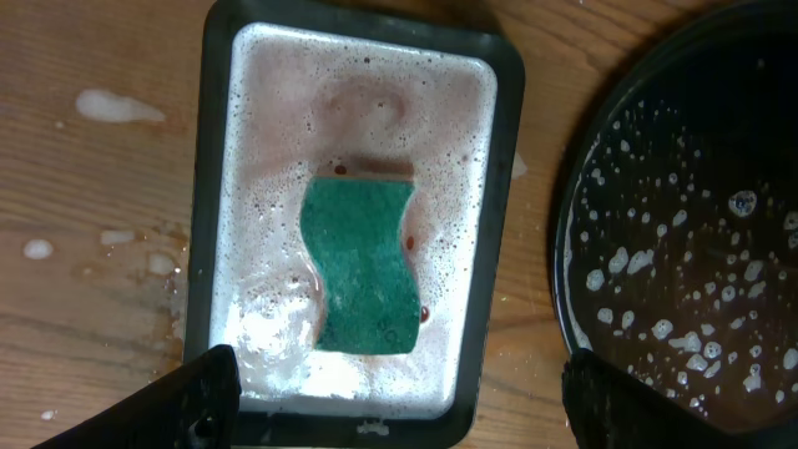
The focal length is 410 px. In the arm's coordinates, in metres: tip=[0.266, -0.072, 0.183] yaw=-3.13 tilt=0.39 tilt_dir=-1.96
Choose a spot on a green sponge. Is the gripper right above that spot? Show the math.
Green sponge: pixel (353, 207)
Spot straight below the gripper: (360, 252)
Offset right in the image: about -0.004 m
Offset up in the image: about 0.029 m
Image right, in the arm's axes = (cos(yaw), sin(yaw)) = (cos(-3.13), sin(-3.13)) = (-1.000, -0.012)
Image up, in the arm's axes = (-sin(yaw), cos(yaw)) = (0.012, -1.000)
Move = offset right * image right + offset up * image up = -0.004 * (-1.000, -0.012) + 0.029 * (0.012, -1.000) = (0.004, -0.029) m
New position = tip + move = (0.266, -0.072) + (0.004, -0.029) = (0.270, -0.101) m
Distance to move = sqrt(0.004^2 + (-0.029)^2) = 0.029 m
Lined up (within 0.02 m)? 0.029 >= 0.02, so no
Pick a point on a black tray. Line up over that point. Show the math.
Black tray: pixel (281, 429)
Spot straight below the gripper: (360, 252)
Offset right in the image: about -0.052 m
Offset up in the image: about -0.121 m
Image right, in the arm's axes = (cos(yaw), sin(yaw)) = (cos(-3.13), sin(-3.13)) = (-1.000, -0.012)
Image up, in the arm's axes = (-sin(yaw), cos(yaw)) = (0.012, -1.000)
Move = offset right * image right + offset up * image up = -0.052 * (-1.000, -0.012) + (-0.121) * (0.012, -1.000) = (0.051, 0.122) m
New position = tip + move = (0.266, -0.072) + (0.051, 0.122) = (0.317, 0.050) m
Distance to move = sqrt(0.051^2 + 0.122^2) = 0.132 m
Lined up before the move (within 0.02 m)? 0.132 >= 0.02, so no
